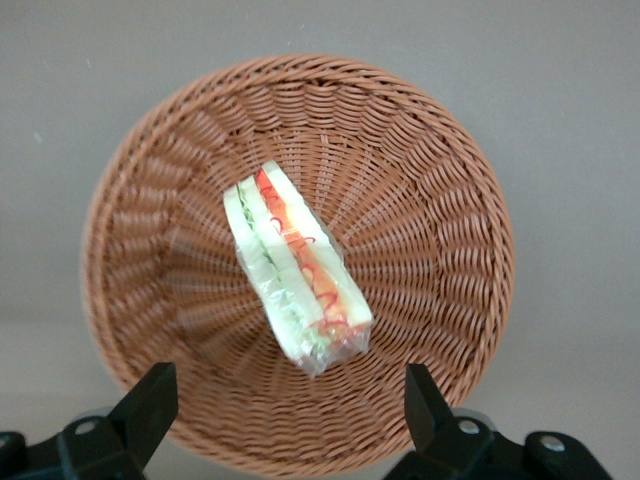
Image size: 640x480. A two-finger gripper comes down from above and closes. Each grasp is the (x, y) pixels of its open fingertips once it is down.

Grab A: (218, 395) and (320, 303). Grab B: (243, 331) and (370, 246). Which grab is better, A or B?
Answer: B

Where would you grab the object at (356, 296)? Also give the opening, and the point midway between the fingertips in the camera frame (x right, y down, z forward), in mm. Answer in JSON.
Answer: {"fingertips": [[251, 320], [357, 251]], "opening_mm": 71, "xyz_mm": [-10, 23, 217]}

